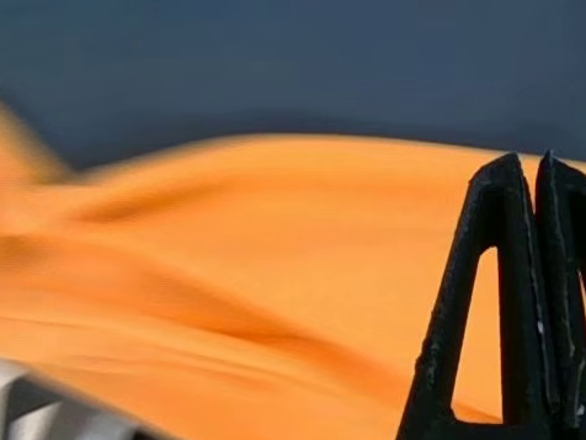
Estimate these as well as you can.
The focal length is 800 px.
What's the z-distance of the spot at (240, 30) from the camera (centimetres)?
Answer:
The depth is 24.3 centimetres.
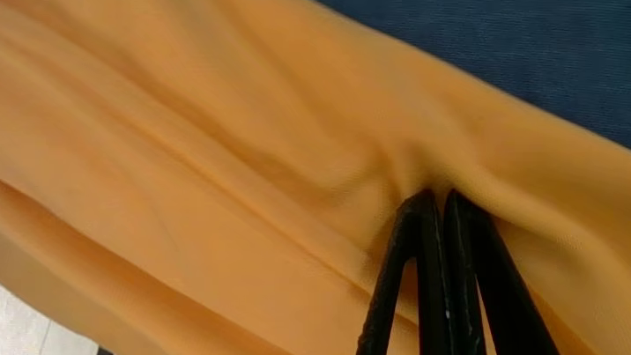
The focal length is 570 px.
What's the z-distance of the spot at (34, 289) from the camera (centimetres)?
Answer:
The depth is 19.2 centimetres.
